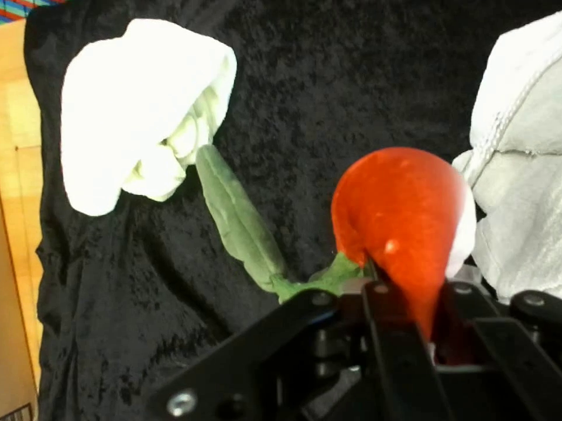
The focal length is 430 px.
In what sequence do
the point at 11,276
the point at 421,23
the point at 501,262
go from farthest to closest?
the point at 11,276
the point at 421,23
the point at 501,262

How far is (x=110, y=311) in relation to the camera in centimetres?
48.7

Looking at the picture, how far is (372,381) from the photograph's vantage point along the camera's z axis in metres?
0.09

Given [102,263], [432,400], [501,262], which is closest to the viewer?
[432,400]

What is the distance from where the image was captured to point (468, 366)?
0.09 m

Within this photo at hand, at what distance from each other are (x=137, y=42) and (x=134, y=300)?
0.26 m

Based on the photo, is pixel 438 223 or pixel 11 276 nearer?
pixel 438 223

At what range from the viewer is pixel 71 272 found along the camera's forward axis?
0.50 m

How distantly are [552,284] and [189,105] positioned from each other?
0.30 meters

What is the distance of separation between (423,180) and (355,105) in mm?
225

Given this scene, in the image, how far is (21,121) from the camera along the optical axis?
1.750 feet

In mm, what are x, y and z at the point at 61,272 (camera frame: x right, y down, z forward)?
(-244, 70, 506)

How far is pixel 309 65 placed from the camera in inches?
14.66

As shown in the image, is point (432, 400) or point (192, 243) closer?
point (432, 400)

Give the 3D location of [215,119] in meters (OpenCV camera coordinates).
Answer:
(-0.060, -0.085, 0.407)

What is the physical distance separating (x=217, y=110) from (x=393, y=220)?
29.3 centimetres

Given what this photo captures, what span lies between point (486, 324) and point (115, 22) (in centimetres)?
47.5

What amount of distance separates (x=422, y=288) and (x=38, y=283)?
529 millimetres

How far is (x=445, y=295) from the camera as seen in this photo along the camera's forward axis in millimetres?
123

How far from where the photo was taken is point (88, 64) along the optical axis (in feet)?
1.37

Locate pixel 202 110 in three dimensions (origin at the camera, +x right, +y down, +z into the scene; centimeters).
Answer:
(-6.9, -9.0, 39.3)

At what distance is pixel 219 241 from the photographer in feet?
1.39

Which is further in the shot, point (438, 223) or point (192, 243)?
point (192, 243)
